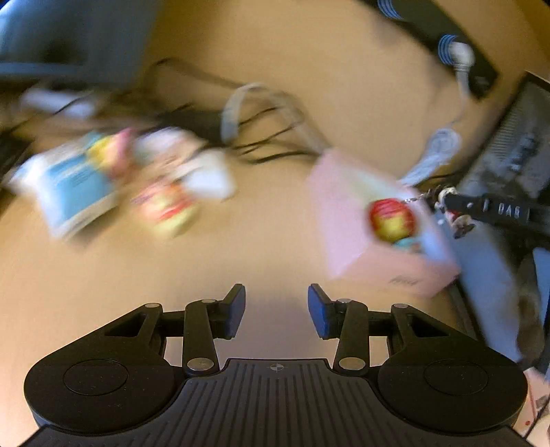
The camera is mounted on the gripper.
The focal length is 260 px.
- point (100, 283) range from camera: 0.16 meters
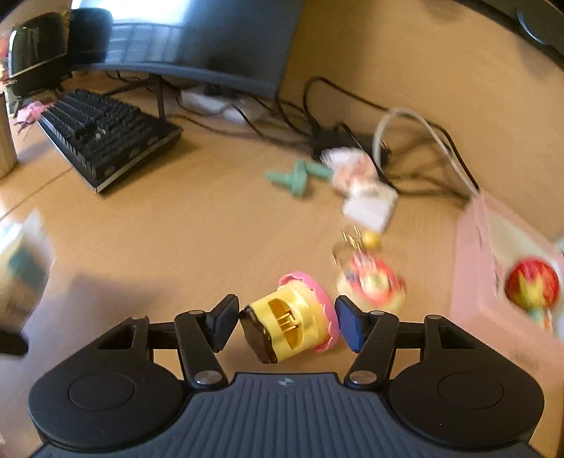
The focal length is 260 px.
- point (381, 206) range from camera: 0.29 meters
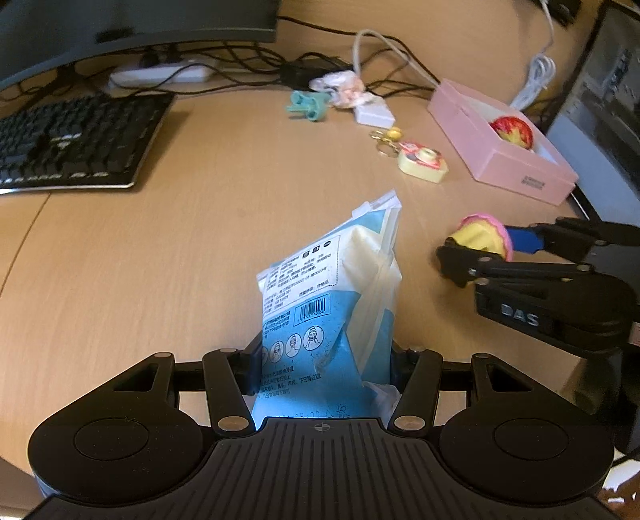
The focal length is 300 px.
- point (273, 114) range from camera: 0.33 meters
